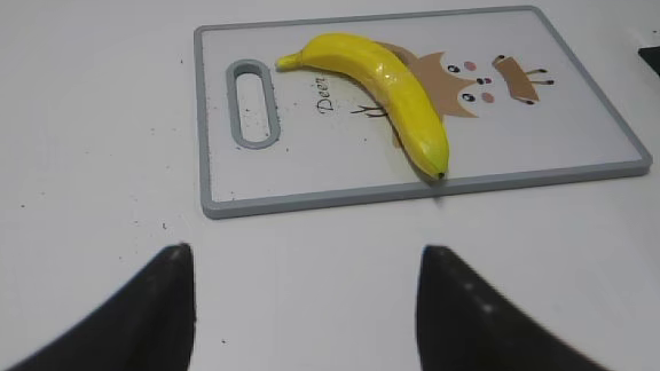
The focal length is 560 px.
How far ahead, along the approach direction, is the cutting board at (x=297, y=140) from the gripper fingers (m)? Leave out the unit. 0.318
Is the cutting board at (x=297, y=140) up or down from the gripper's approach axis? down
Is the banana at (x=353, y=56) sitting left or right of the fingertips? right
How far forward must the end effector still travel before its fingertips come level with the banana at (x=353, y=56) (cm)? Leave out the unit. 37.2
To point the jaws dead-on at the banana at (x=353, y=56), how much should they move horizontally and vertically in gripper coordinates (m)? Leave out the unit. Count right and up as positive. [0.046, -0.038]
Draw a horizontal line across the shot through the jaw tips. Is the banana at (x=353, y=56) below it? no
